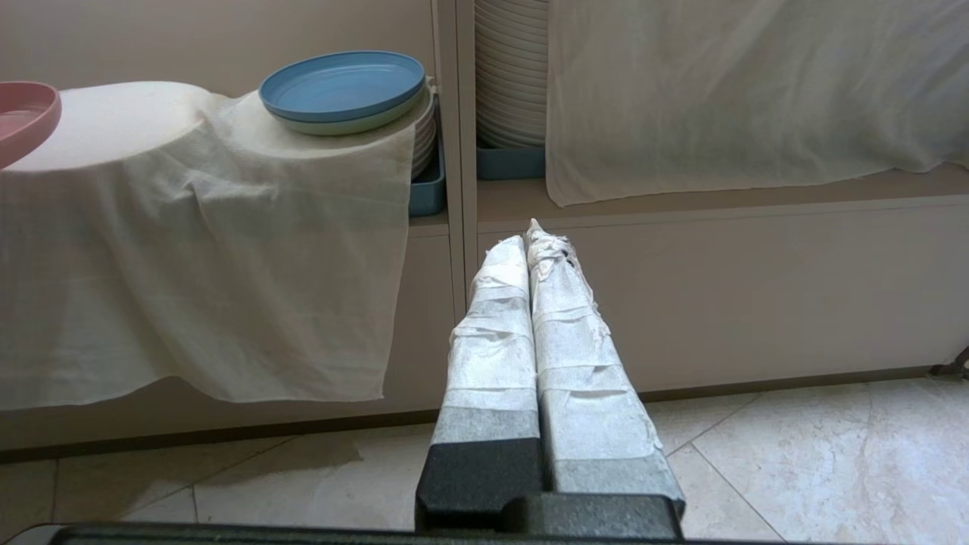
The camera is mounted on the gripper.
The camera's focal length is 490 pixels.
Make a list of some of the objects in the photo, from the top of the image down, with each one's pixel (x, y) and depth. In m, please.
1. white plate stack: [511, 35], 0.522 m
2. blue plate: [347, 85], 0.604 m
3. white cloth: [646, 97], 0.544 m
4. green plate: [366, 123], 0.524 m
5. blue tray: [492, 163], 0.588 m
6. blue tray: [428, 189], 0.524 m
7. white cloth: [163, 229], 0.502 m

